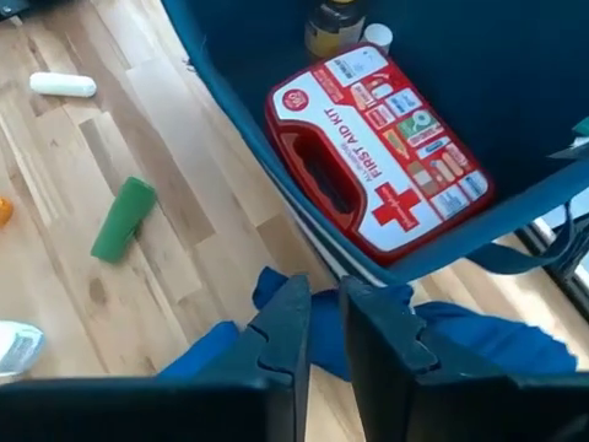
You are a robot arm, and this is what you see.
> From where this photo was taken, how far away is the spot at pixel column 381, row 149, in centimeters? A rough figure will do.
That's 43 centimeters.
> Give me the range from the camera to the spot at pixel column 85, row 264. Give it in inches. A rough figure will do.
Approximately 19 inches.
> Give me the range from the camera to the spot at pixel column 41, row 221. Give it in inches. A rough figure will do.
It's about 19 inches away.
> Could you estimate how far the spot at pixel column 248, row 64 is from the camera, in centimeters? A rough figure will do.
Approximately 53 centimeters.
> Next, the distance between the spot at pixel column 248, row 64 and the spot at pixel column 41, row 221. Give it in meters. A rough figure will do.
The distance is about 0.33 meters.
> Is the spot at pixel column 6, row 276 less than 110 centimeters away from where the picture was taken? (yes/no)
yes
